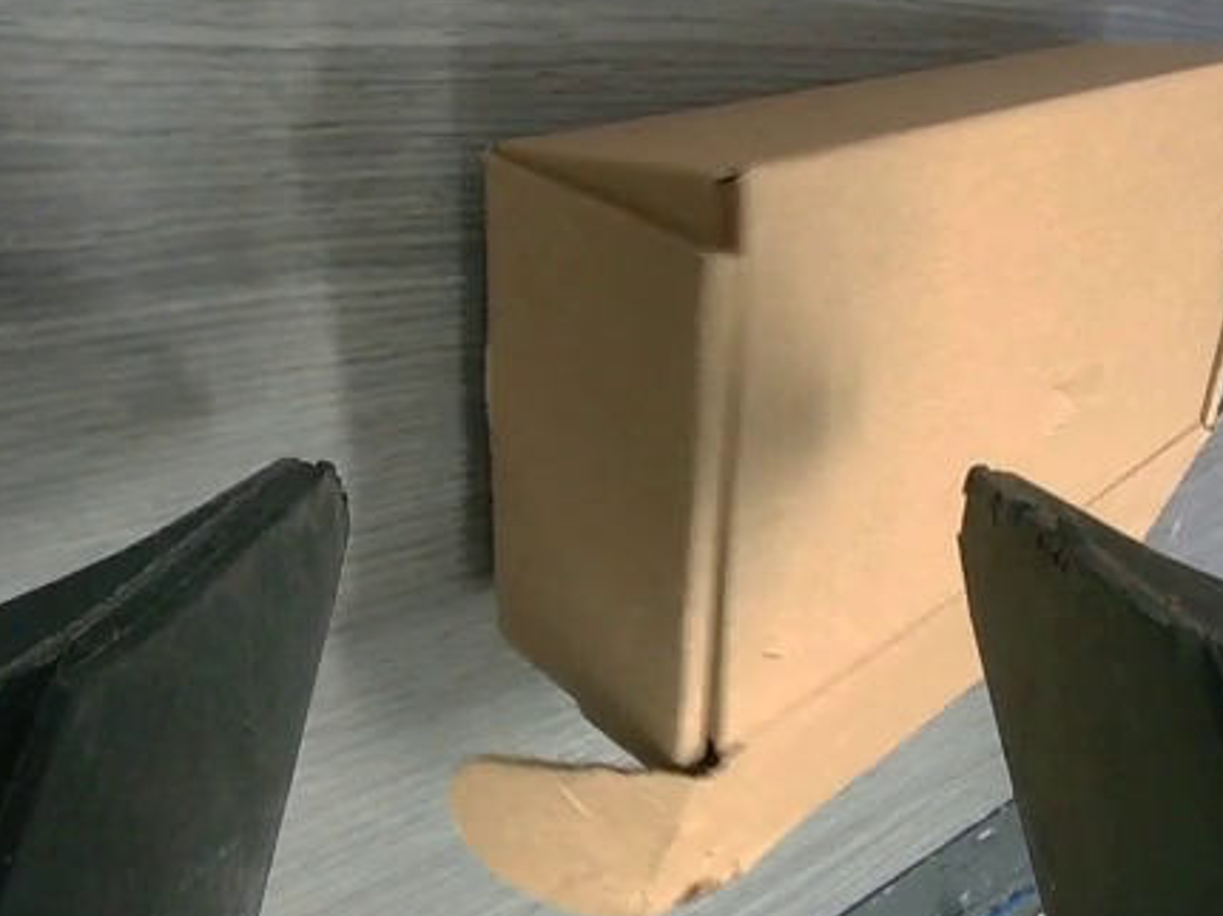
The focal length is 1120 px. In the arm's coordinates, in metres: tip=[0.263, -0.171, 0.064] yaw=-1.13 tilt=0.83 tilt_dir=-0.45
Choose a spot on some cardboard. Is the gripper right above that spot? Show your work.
Cardboard: at (775, 314)
Spot straight below the gripper: (579, 445)
Gap right in the image ≈ 0.017 m
Gap up in the image ≈ 0.023 m
Image right, in the arm's axes = (cos(yaw), sin(yaw)) = (cos(-1.13), sin(-1.13)) = (0.427, -0.904)
Image up, in the arm's axes = (-sin(yaw), cos(yaw)) = (0.904, 0.427)
Move = gap right · image right + gap up · image up = 0.017 · (0.427, -0.904) + 0.023 · (0.904, 0.427) = (0.028, -0.006) m
Target = tip + move = (0.263, -0.171) + (0.028, -0.006) = (0.291, -0.177) m
Distance to move = √(0.028² + (-0.006)²) = 0.029 m
Lined up (within 0.02 m)? 0.029 ≥ 0.02, so no
